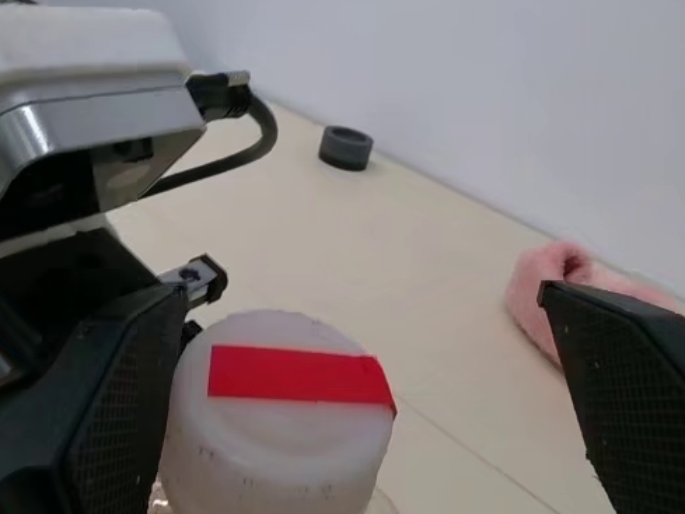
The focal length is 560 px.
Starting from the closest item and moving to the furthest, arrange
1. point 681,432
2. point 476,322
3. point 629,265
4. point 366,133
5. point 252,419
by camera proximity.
point 681,432 → point 252,419 → point 476,322 → point 629,265 → point 366,133

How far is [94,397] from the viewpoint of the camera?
6.3cm

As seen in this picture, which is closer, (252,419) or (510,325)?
(252,419)

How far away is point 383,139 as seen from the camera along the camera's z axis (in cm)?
70.0

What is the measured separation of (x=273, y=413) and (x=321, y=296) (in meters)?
0.31

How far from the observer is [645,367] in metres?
0.07

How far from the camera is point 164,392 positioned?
8.8cm

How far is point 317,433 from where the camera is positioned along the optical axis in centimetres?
9.2

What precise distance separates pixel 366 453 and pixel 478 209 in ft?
1.86

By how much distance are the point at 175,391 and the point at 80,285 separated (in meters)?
0.06

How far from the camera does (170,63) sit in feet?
0.35

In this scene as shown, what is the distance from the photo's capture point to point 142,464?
7.6 centimetres

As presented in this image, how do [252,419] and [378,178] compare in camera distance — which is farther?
[378,178]

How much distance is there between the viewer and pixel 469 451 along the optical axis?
315mm

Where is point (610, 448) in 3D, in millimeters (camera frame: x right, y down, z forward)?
(39, 28, 82)

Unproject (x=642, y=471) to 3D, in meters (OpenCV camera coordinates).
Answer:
(0.039, 0.028, 0.075)

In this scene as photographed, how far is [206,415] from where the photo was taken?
0.295ft

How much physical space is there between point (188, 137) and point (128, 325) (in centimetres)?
4.9

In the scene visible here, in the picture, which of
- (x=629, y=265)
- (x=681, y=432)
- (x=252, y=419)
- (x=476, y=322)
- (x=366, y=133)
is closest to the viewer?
(x=681, y=432)

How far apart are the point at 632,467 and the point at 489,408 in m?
0.28

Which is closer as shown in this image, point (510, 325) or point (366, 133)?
point (510, 325)

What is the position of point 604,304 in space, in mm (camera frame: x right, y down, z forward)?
(40, 7, 87)

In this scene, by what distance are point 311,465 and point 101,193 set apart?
0.07 m
